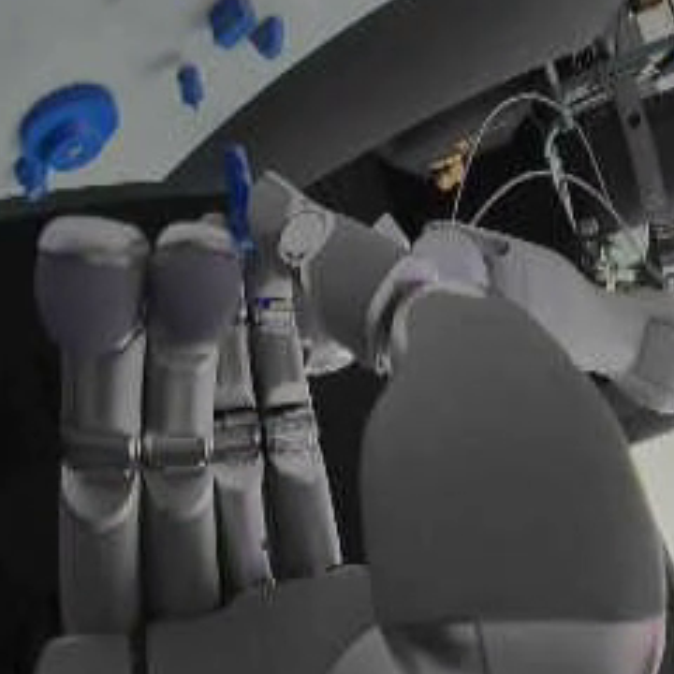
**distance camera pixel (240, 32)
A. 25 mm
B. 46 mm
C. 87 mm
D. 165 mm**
D

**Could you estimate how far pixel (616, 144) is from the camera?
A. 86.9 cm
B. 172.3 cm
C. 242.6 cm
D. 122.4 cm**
A

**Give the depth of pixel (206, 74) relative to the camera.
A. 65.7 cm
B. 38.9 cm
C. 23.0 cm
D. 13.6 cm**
C

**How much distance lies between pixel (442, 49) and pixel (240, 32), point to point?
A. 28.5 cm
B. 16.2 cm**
A

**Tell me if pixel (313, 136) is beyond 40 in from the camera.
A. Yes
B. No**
B

